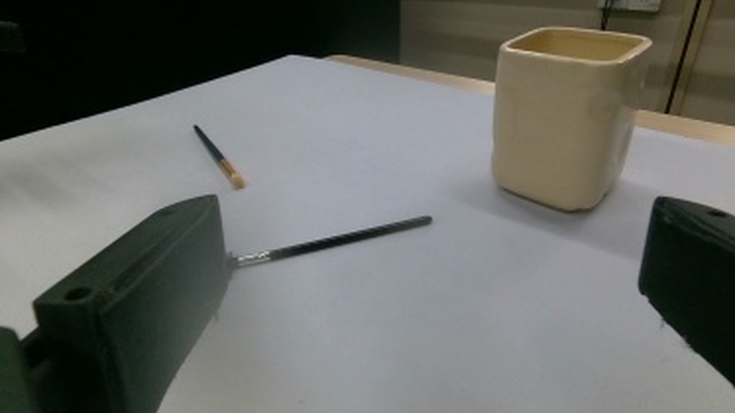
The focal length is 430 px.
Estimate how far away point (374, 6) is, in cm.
134.9
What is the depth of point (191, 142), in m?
0.450
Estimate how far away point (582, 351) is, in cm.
21.0
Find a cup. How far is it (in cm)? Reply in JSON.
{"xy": [570, 69], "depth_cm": 25.5}
